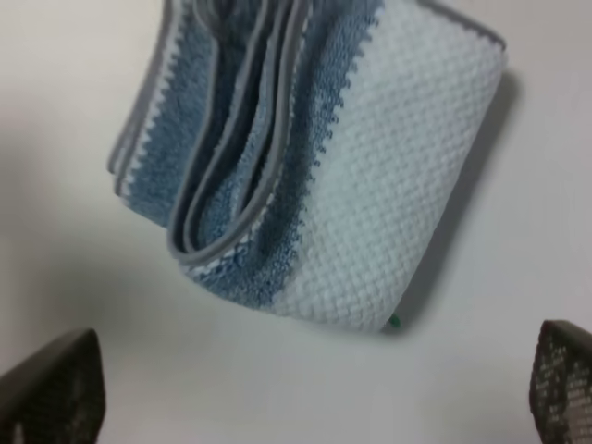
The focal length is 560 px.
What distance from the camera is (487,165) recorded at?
35.7cm

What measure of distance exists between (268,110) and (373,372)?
0.643 feet

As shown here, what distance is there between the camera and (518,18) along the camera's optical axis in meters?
0.346

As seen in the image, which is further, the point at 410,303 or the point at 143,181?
the point at 410,303

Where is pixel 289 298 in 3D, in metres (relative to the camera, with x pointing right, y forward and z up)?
(-0.004, 0.283, -0.037)

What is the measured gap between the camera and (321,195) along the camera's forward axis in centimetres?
29.0

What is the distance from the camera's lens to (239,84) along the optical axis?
0.270m

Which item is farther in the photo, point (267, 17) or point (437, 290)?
point (437, 290)

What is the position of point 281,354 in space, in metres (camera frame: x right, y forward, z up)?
(-0.011, 0.373, -0.086)

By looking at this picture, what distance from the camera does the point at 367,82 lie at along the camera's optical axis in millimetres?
287

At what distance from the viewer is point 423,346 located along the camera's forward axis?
0.370 meters

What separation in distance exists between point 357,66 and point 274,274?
113mm

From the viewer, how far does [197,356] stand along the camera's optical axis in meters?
0.375

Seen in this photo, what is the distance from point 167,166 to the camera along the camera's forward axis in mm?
300

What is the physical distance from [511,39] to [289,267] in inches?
7.97

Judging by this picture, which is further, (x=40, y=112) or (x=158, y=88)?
(x=40, y=112)

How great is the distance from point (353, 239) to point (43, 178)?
207 millimetres

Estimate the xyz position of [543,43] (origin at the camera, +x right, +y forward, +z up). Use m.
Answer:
(0.150, 0.348, 0.111)

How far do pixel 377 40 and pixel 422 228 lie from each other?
103 mm

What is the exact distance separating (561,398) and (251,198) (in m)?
0.181

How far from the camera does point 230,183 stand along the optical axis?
0.270m
